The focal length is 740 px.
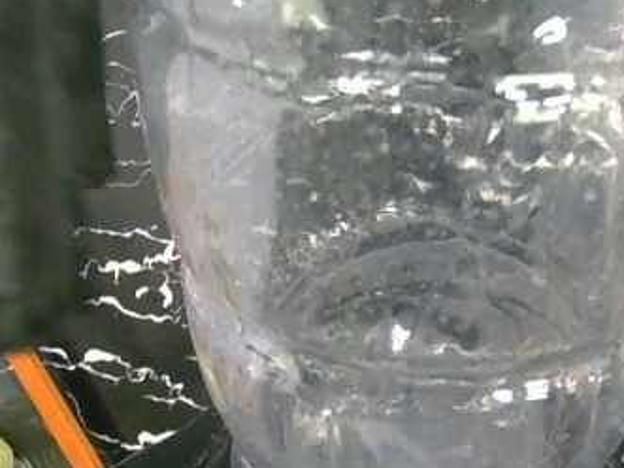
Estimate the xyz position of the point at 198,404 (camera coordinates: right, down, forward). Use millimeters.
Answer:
(-81, 124, 541)

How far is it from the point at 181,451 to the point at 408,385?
0.04 meters

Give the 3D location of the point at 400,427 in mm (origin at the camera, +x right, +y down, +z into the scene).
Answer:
(10, 22, 82)

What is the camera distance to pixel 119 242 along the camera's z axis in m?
0.56

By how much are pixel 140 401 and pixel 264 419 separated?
0.50 m

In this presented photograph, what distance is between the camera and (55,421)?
56.2cm

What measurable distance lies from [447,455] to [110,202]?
0.51 m

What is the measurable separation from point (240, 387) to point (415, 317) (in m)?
0.03

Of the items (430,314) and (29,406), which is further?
(29,406)

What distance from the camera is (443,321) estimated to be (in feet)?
0.25

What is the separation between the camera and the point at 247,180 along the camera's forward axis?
8.0 cm

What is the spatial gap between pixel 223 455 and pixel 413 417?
0.093 feet

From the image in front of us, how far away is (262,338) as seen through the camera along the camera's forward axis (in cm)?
8.6

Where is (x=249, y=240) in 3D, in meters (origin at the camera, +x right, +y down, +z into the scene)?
(-0.007, 0.001, 0.083)

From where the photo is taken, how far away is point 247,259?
8.4cm

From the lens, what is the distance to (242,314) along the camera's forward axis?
0.09 m

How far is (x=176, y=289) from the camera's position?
543mm

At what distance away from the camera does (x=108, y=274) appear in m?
0.56

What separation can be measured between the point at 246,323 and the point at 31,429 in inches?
22.45
